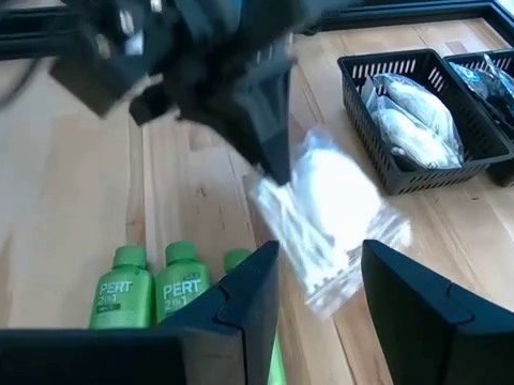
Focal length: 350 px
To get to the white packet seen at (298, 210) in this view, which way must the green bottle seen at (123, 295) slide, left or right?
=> Right
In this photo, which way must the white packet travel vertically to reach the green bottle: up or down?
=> Down
